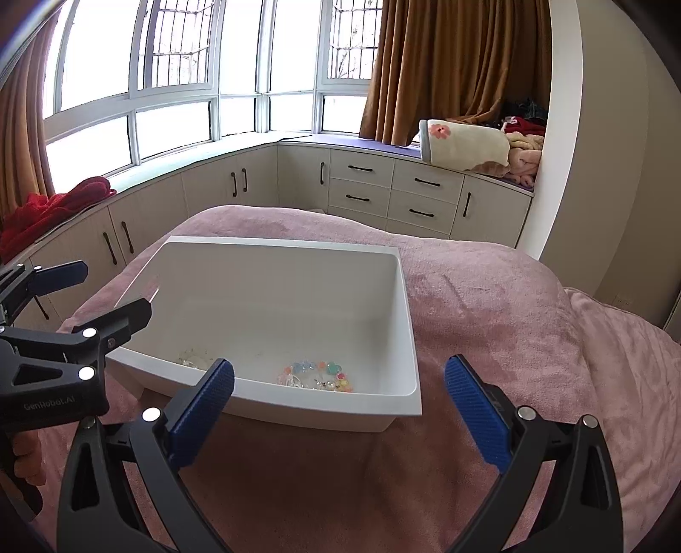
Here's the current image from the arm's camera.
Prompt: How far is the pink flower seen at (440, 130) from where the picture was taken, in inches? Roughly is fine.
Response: The depth is 40 in.

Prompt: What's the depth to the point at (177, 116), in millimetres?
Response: Roughly 1225 mm from the viewpoint.

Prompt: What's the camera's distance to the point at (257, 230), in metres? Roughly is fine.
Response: The camera is 0.46 m from the point at (257, 230).

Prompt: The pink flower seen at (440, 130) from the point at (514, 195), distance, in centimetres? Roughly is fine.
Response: Straight line: 47 cm.

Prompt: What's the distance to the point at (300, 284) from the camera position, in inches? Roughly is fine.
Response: The point at (300, 284) sits about 12 in away.

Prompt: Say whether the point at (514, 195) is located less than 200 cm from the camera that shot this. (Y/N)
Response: Y

